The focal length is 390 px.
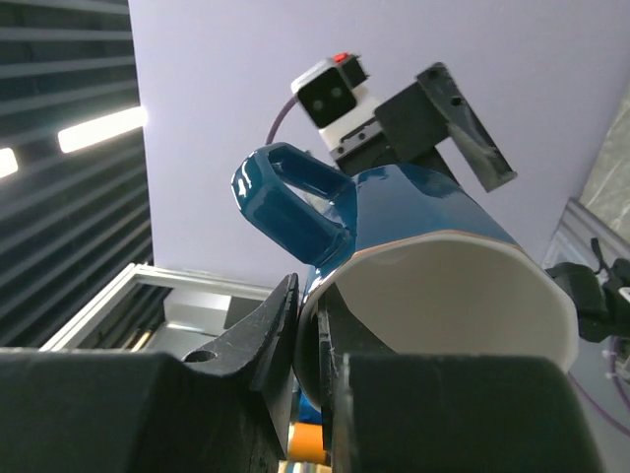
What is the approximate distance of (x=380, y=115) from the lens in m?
0.297

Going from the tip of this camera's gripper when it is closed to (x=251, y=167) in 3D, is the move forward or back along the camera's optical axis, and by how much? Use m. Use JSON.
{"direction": "back", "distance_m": 0.025}

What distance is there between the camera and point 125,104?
8.857 feet

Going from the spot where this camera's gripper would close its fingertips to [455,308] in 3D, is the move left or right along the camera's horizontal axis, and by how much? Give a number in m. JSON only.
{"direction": "right", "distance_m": 0.062}

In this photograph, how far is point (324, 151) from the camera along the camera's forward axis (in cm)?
75.6

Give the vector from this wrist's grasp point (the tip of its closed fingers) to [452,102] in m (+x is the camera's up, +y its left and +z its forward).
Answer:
(0.107, -0.092, 0.109)

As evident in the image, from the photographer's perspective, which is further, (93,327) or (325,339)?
(93,327)

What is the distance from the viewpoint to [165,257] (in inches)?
36.23

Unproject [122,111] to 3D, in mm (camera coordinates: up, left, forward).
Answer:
(814, 1331, 2545)

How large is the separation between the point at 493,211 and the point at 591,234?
168 mm

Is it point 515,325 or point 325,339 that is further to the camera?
point 515,325

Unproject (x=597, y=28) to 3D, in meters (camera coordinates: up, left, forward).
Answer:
(0.324, -0.430, 0.601)

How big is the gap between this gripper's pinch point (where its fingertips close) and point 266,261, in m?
0.749

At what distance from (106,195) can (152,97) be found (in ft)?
7.341

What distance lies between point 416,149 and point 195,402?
0.901ft

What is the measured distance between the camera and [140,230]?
3068mm

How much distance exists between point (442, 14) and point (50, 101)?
221.9 centimetres

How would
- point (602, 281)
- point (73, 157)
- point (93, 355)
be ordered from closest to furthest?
point (93, 355) < point (602, 281) < point (73, 157)

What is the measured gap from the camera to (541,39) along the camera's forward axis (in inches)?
24.32

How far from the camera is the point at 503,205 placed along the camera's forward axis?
29.62 inches

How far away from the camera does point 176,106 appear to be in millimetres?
751

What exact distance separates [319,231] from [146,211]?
10.923 feet

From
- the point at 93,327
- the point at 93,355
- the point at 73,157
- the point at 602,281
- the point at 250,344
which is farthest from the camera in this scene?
the point at 73,157

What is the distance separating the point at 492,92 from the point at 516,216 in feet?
0.812

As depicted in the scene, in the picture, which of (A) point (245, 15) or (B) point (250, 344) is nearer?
(B) point (250, 344)

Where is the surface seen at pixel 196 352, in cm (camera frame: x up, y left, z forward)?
(-2.3, 2.5, 7.5)

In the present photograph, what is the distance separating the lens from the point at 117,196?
9.046 feet
